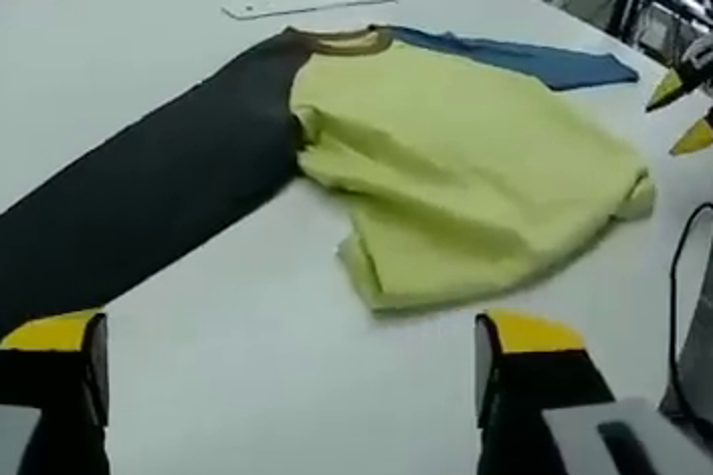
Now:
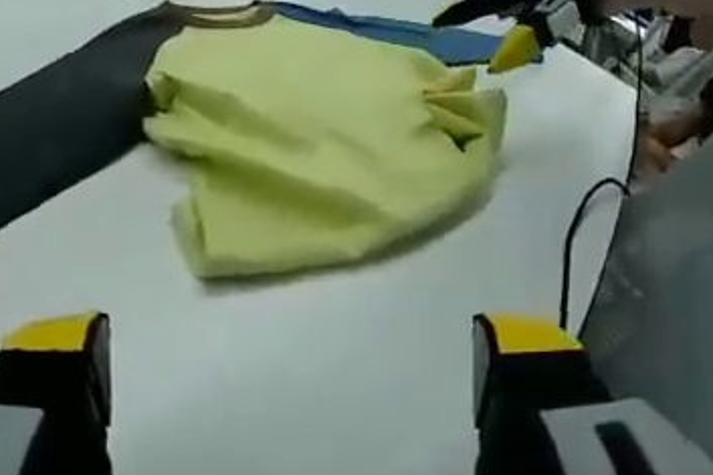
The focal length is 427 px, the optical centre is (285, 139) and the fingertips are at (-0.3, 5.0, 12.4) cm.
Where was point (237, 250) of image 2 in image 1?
[409, 284]
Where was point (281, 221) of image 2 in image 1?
[438, 255]
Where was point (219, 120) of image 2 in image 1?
[369, 153]
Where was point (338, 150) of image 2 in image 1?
[482, 183]
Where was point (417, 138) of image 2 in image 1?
[548, 169]
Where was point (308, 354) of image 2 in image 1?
[468, 377]
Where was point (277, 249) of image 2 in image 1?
[443, 283]
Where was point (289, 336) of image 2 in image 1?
[452, 361]
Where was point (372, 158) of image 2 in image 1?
[513, 191]
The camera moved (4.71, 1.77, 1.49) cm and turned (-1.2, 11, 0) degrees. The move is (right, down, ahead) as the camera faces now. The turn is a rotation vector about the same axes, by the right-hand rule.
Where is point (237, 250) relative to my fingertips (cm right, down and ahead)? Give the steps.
In image 1: (409, 284)
Lens distortion: too large to triangulate
Estimated depth ≈ 20.4 cm
Right of the camera = (x - centre x) · depth / focal length = (237 - 285) · 20.4 / 427 = -2.3 cm
Down from the camera = (y - centre y) · depth / focal length = (250 - 139) · 20.4 / 427 = 5.3 cm
Offset = (right, down, depth) - fingertips = (-2.3, 5.3, 20.4) - (-0.3, 5.0, 12.4) = (-2.0, 0.3, 8.0) cm
If I closed now, would that point be between the fingertips? no
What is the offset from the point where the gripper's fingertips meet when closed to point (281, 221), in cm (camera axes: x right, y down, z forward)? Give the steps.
In image 1: (438, 255)
Lens distortion: too large to triangulate
Estimated depth ≈ 22.8 cm
Right of the camera = (x - centre x) · depth / focal length = (281 - 285) · 22.8 / 427 = -0.2 cm
Down from the camera = (y - centre y) · depth / focal length = (221 - 139) · 22.8 / 427 = 4.4 cm
Offset = (right, down, depth) - fingertips = (-0.2, 4.4, 22.8) - (-0.3, 5.0, 12.4) = (0.1, -0.6, 10.4) cm
If I closed now, would that point be between the fingertips? no
